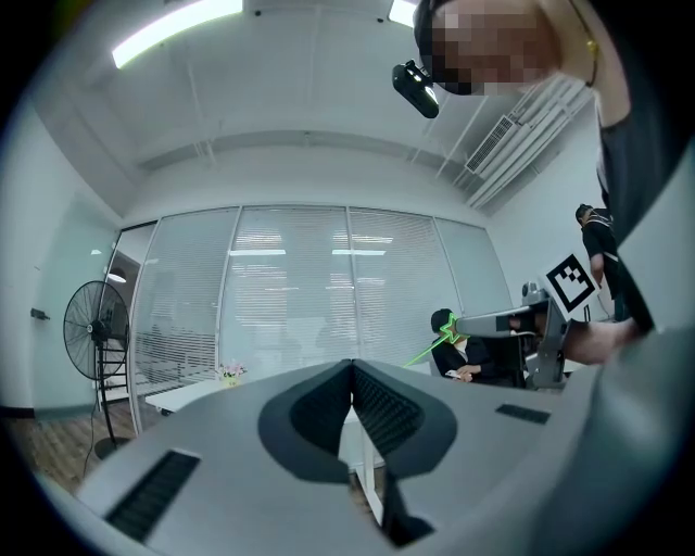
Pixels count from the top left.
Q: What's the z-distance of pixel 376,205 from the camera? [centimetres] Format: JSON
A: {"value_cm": 165.1}
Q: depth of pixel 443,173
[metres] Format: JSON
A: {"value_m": 2.272}
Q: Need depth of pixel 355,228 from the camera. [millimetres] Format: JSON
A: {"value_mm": 1515}
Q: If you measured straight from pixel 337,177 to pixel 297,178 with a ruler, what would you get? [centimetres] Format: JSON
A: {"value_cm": 45.6}
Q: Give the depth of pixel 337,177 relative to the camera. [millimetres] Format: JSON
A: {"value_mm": 1719}
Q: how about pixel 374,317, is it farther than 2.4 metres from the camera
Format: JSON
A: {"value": false}
